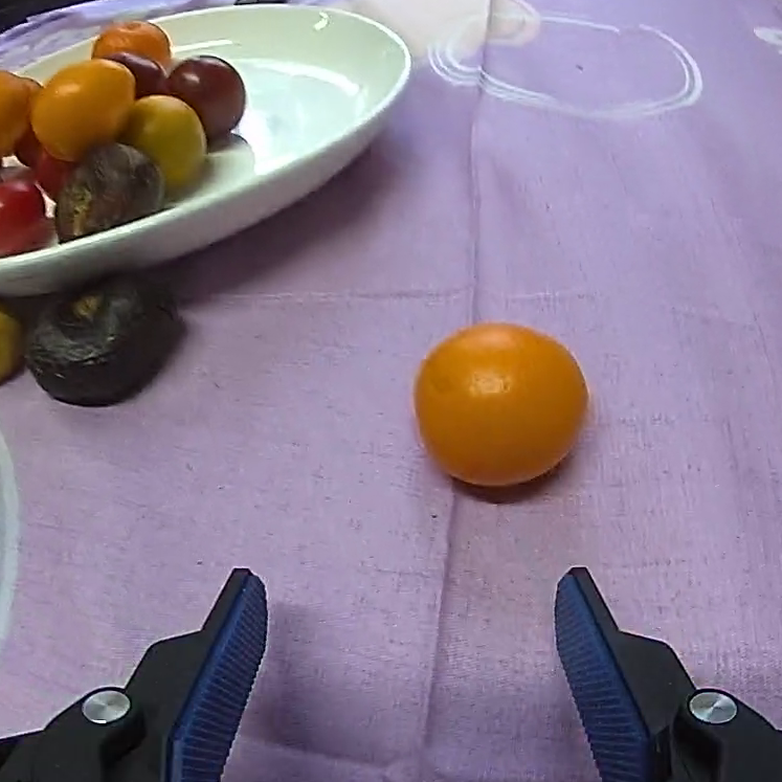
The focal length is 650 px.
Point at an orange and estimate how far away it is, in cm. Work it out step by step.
Pixel: (499, 401)
Opposite edges: (414, 406), (587, 406)
Size in pixels = 587 - 414 = 173 px
Real size ≈ 3.8 cm
Depth = focal length × real size / size in pixels = 650 × 3.8 / 173 = 14.3 cm
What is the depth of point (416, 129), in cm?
25.9
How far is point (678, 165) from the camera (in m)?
0.234
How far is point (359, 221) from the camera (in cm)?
22.1
